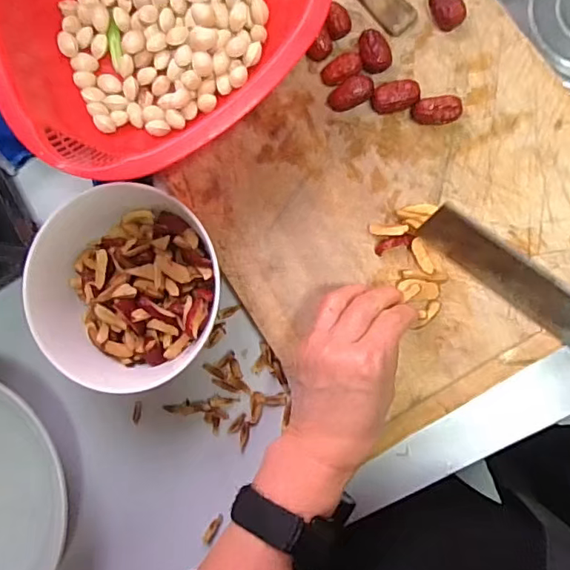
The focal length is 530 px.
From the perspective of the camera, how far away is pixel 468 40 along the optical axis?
0.400m

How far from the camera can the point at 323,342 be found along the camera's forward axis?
0.354 m

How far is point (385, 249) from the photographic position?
1.335ft

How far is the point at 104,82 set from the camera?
1.334 ft

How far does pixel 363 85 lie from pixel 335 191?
80 mm

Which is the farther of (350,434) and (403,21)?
(403,21)

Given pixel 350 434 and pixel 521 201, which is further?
pixel 521 201

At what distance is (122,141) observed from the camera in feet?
1.336

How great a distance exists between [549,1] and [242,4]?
404 mm

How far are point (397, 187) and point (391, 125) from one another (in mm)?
48

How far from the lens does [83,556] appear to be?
45.1 cm

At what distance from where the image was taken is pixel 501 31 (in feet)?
1.308

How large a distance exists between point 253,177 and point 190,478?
0.259 metres

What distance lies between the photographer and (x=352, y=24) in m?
0.412

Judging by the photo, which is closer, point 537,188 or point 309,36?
point 309,36

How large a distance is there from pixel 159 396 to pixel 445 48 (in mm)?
360

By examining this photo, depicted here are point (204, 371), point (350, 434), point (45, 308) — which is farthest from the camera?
point (204, 371)

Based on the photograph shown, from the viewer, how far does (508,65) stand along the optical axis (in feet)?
1.304

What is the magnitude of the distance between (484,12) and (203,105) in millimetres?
220

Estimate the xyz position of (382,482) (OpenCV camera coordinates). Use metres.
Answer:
(0.075, 0.154, 0.427)

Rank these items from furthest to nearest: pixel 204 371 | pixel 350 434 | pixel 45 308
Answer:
pixel 204 371, pixel 45 308, pixel 350 434

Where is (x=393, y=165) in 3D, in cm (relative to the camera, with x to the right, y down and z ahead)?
(8.1, -9.1, 40.8)

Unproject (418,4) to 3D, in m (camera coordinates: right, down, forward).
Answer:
(0.100, -0.213, 0.403)
